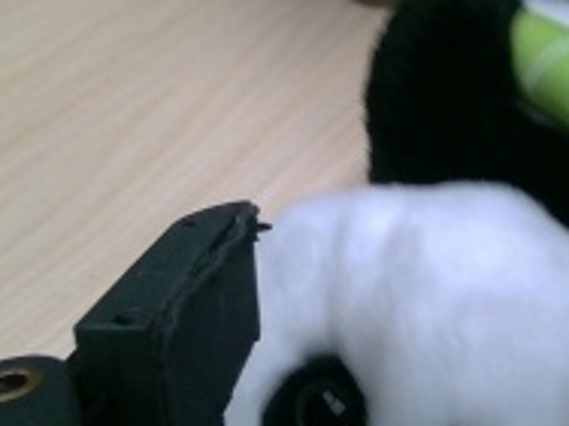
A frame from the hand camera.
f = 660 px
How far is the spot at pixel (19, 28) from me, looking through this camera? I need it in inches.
14.3 inches.
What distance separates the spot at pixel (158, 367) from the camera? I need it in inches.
2.8 inches.
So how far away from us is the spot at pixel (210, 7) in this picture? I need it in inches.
13.8 inches.
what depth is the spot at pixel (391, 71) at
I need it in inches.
6.2 inches.
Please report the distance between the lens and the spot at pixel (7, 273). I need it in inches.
10.5 inches.
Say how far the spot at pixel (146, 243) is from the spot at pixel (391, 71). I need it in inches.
5.4 inches.
